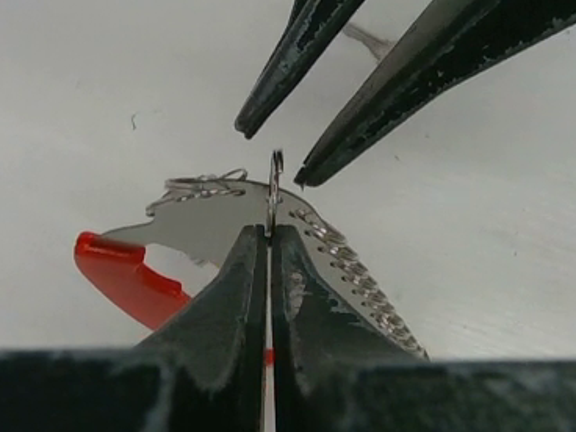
Operator: At what distance from the camera does pixel (41, 36) appear? Use centimeters. Answer in a sentence.
Robot: Pixel (41, 36) sits 33.8 cm from the camera.
Operator: At what distance from the camera does pixel (537, 52) appear? Use centimeters. Answer in a sentence.
Robot: Pixel (537, 52) sits 32.8 cm from the camera.
Operator: At what distance from the camera does pixel (496, 198) appear? Use centimeters. Answer in a sentence.
Robot: Pixel (496, 198) sits 29.5 cm from the camera.
Operator: At what distance from the camera does pixel (44, 149) appear? Use centimeters. Answer in a sentence.
Robot: Pixel (44, 149) sits 30.9 cm from the camera.
Operator: At what distance from the camera does pixel (424, 326) appear? Use centimeters. Answer in a sentence.
Robot: Pixel (424, 326) sits 27.2 cm from the camera.
Operator: At what distance from the camera does pixel (357, 248) appear? Use centimeters. Answer in a sentence.
Robot: Pixel (357, 248) sits 28.6 cm from the camera.
Operator: Estimate depth: pixel (471, 232). Use centimeters. Answer in a sentence.
Robot: Along the camera's viewing axis, pixel (471, 232) is 28.8 cm out.
